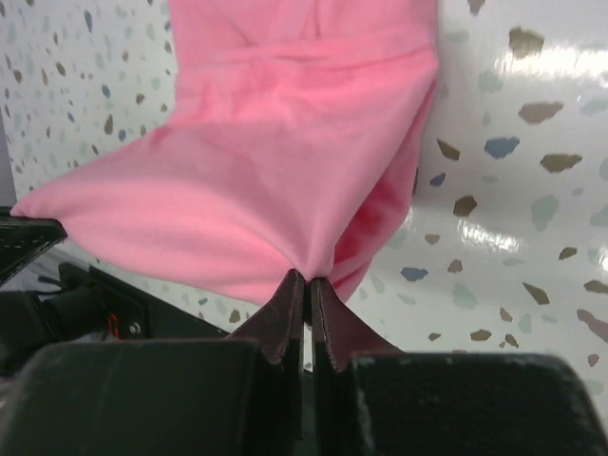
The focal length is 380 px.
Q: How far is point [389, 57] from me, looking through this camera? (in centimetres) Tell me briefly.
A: Somewhere near 22.9cm.
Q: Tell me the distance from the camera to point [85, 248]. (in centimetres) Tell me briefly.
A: Looks like 23.1cm.
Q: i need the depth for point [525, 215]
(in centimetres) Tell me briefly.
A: Around 22.4cm.
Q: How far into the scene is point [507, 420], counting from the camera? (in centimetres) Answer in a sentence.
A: That's 3.0cm.
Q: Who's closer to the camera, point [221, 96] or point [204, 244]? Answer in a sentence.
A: Pretty sure it's point [204, 244].
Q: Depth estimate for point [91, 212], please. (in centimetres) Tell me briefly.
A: Estimated at 22.3cm.
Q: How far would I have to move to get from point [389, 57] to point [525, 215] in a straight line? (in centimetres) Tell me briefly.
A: Close to 12.7cm.
